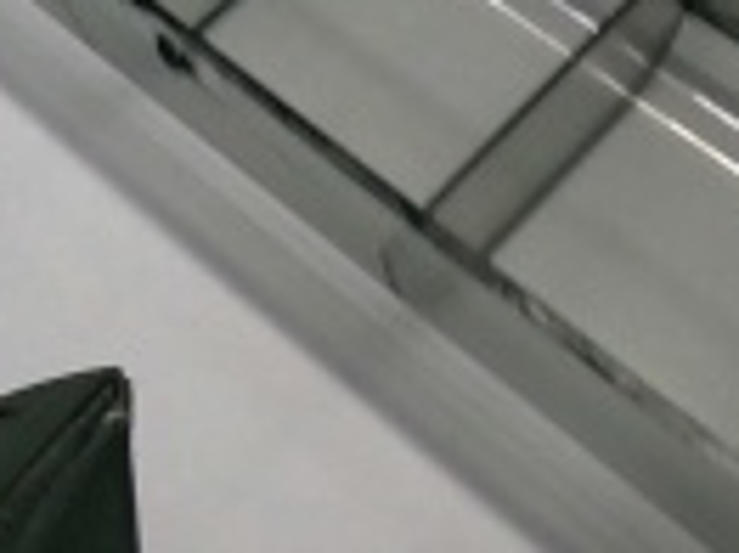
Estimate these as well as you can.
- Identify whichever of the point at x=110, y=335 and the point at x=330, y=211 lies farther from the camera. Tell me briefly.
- It's the point at x=110, y=335.
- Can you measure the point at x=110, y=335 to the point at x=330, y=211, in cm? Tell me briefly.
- That's roughly 4.3 centimetres.
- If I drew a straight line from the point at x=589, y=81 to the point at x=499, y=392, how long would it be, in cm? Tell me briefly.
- Straight line: 4.4 centimetres.
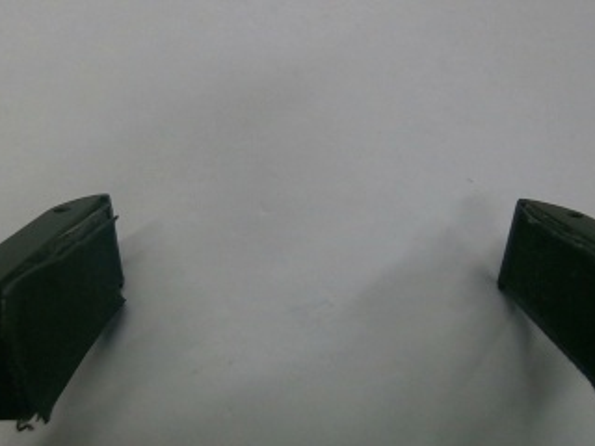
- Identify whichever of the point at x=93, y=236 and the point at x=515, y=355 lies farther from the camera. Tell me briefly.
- It's the point at x=515, y=355.
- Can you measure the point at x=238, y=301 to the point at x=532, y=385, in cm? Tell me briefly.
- That's roughly 9.2 centimetres.
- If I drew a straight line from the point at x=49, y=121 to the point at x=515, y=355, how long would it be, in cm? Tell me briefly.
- Straight line: 17.6 centimetres.
